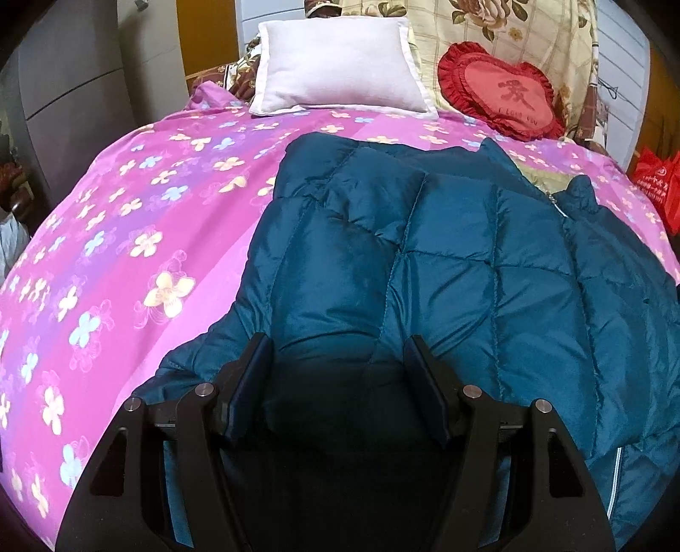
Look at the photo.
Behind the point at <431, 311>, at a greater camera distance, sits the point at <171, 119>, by 33 centimeters.
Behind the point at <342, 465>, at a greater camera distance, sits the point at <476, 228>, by 8 centimeters.
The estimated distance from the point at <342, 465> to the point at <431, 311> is 8 centimeters.
